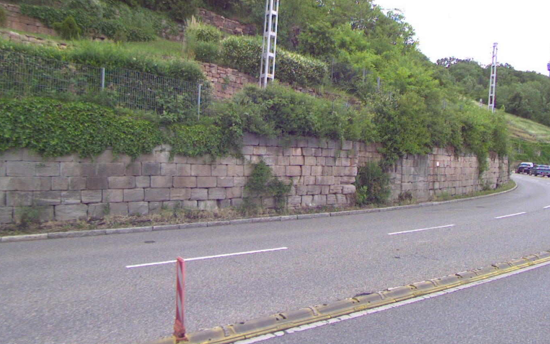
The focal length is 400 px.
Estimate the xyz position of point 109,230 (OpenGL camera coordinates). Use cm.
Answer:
(-369, -124, -887)

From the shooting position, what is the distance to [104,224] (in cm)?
904

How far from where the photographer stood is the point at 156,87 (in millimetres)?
10314

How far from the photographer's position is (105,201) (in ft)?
30.6

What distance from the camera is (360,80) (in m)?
18.5

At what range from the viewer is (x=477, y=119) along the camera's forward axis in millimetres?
20896

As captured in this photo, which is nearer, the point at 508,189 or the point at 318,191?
the point at 318,191

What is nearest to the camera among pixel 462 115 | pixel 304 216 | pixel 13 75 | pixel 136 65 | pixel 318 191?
pixel 13 75

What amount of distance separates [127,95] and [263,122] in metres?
3.74

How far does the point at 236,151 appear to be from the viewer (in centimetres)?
1126

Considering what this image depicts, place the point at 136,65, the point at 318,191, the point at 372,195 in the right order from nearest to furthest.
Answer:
the point at 136,65
the point at 318,191
the point at 372,195

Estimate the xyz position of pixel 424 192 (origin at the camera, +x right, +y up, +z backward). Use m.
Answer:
(6.40, -0.87, -17.41)

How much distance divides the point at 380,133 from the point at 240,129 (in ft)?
22.7

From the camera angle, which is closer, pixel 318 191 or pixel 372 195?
pixel 318 191

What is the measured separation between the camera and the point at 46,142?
8.47 metres

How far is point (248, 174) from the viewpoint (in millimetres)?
11426

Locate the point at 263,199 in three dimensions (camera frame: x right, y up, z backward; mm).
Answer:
(-337, -786, -11744)

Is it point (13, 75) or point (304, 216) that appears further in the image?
point (304, 216)

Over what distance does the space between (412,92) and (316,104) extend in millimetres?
4710

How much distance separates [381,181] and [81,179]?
10371 mm

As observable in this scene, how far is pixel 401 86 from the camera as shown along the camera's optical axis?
17481 millimetres

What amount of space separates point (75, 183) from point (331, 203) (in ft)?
25.6

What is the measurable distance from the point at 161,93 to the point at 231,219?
145 inches
